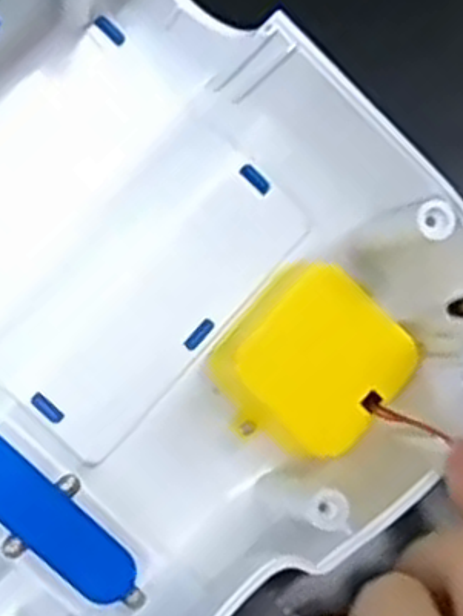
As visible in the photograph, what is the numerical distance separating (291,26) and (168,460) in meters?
0.104

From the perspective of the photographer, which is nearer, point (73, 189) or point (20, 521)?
point (20, 521)

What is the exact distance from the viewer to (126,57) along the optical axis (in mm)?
258

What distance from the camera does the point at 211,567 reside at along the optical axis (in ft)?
0.795

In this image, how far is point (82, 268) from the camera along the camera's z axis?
0.830ft

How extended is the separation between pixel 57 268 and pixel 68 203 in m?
0.017

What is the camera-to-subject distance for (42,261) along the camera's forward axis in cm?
25.2

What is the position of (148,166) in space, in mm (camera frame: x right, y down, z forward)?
(-21, -36, 260)

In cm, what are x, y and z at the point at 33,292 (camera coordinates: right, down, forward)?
(-4.9, -0.4, 24.9)

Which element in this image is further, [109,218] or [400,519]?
[109,218]

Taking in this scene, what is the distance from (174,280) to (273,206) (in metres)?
0.031

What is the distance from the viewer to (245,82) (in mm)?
259

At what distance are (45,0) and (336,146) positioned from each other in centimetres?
7.8

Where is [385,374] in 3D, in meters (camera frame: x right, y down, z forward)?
(0.035, 0.015, 0.240)

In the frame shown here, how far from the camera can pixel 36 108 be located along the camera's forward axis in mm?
253

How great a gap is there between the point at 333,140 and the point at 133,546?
0.110 metres

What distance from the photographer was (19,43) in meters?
0.241

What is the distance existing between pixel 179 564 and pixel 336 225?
0.301ft

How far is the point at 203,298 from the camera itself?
256 mm

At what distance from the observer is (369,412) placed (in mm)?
238
